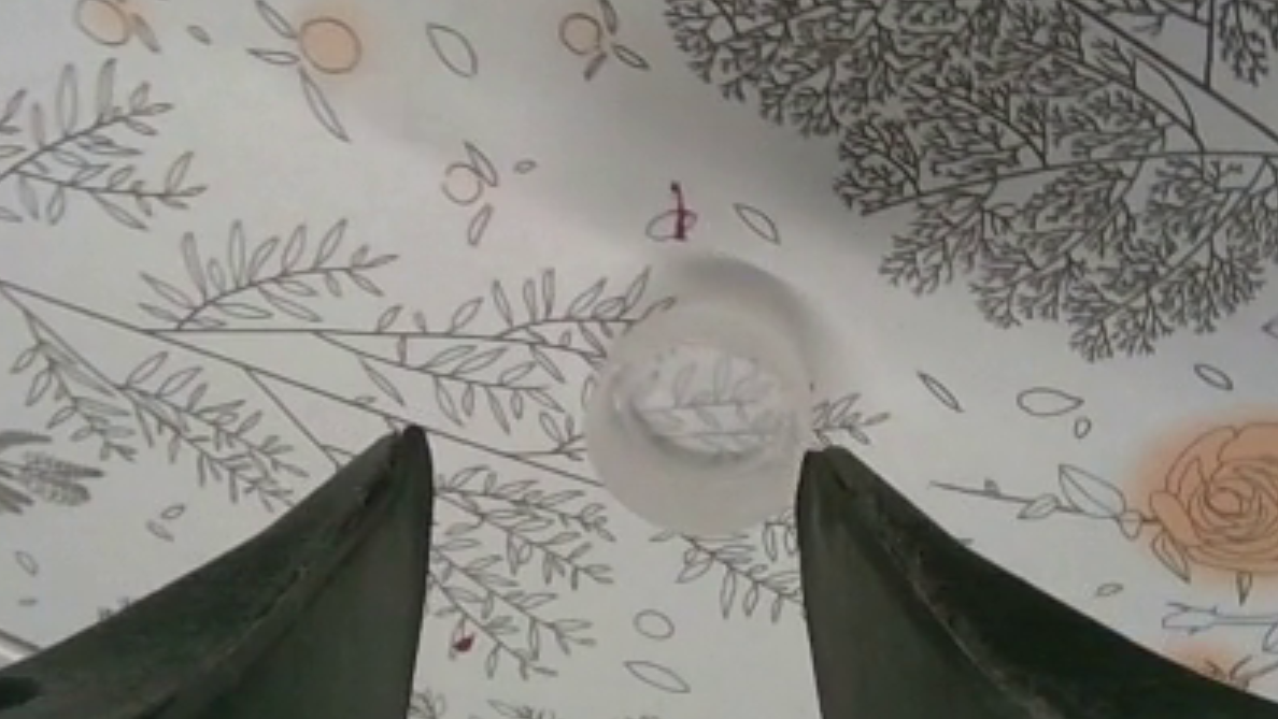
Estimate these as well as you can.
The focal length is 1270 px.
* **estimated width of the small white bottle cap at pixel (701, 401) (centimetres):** 3.2
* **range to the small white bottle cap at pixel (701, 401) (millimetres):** 191
